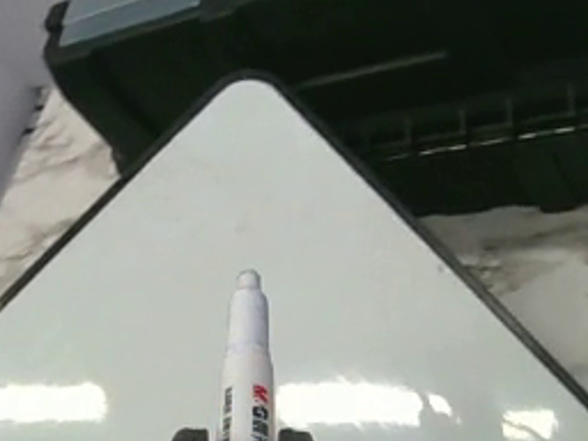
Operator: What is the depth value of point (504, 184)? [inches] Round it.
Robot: 21in.
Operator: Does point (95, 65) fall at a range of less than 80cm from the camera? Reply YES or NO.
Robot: YES.
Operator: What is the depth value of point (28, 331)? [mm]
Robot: 477mm.
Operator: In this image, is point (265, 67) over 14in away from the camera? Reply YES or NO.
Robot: YES.
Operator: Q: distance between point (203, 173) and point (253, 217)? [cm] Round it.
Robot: 4cm.
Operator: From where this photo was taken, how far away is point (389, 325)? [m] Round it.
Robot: 0.44m.
